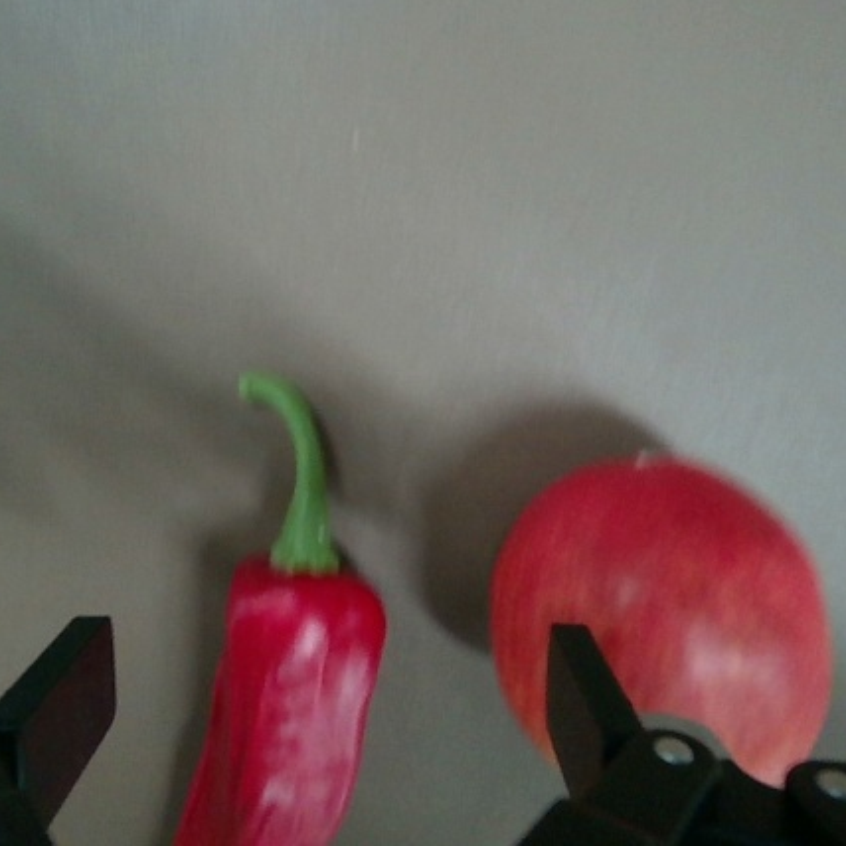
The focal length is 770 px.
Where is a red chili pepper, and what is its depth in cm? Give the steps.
Location: (305, 623)
Opposite edges: (228, 611), (385, 633)
Apparent size = √((385 − 228)² + (633 − 611)²) = 159 px
Real size ≈ 4.0 cm
Distance = focal length × real size ÷ apparent size = 770 × 4.0 ÷ 159 = 19.4 cm
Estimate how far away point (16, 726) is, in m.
0.115
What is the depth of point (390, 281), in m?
0.195
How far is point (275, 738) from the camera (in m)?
0.181
